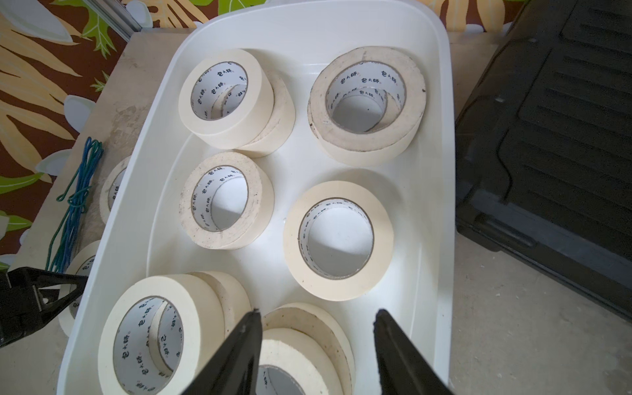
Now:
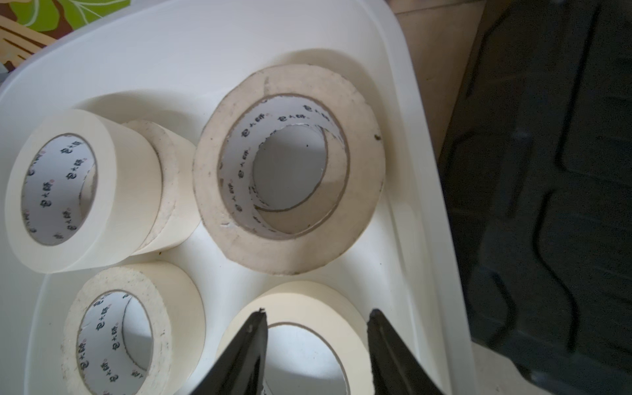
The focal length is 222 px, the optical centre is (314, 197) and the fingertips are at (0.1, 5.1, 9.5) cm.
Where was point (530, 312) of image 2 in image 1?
[488, 178]
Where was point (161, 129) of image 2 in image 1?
[278, 76]
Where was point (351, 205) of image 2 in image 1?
[402, 121]
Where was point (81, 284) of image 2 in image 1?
[202, 159]
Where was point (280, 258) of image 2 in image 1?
[355, 142]
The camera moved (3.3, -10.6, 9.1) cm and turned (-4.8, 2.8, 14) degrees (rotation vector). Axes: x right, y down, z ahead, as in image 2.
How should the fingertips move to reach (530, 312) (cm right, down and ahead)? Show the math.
Same point in image 1: (488, 178)
Lens distortion: small
Without the rotation = (488, 178) rotated by (4.8, -2.8, -14) degrees = (462, 121)
Parallax in y = 121 − 312 = -191 px
Pixels from centre = 121 − 197 = -76 px
Depth = (focal length × move down − pixels from centre × move ahead) / parallax = (222 × (-10.6) − (-76) × 9.1) / (-191) = (-2353.2 − (-691.6)) / (-191) = -1661.6 / (-191) = 8.7 cm
Right of the camera ≈ 8.5 cm
Down from the camera ≈ 4.2 cm
Offset = (right, down, depth) − fingertips = (8.5, 4.2, 8.7) − (0.1, 5.1, 9.5) = (8.4, -0.9, -0.8) cm
Between the fingers? no
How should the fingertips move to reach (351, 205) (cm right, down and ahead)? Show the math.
Same point in image 1: (402, 121)
Lens distortion: small, but non-square pixels can throw off triangulation
Depth by eye ≈ 11.6 cm
Right of the camera = (x − centre x) × depth / focal length = (351 − 314) × 11.6 / 222 = 1.9 cm
Down from the camera = (y − centre y) × depth / focal length = (205 − 197) × 11.6 / 222 = 0.4 cm
Offset = (right, down, depth) − fingertips = (1.9, 0.4, 11.6) − (0.1, 5.1, 9.5) = (1.8, -4.7, 2.1) cm
Between the fingers? no
